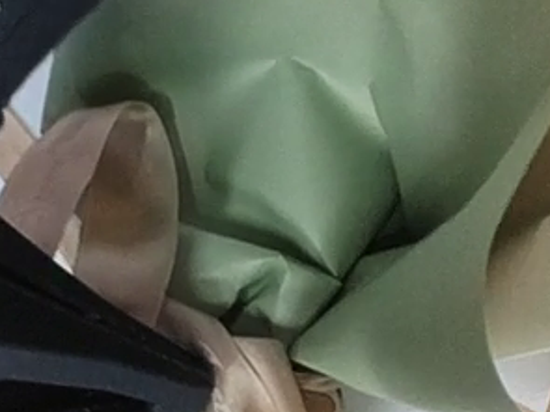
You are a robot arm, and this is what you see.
Question: What's the distance from my viewpoint to pixel (426, 94)?
Answer: ~144 mm.

Question: How far back from the lens is pixel (271, 25)?
Answer: ~162 mm.

Question: What's the range from the camera to pixel (275, 411)?
Answer: ~153 mm.

Question: how far away is pixel (211, 295) from the camera in this shot
Answer: ~171 mm.

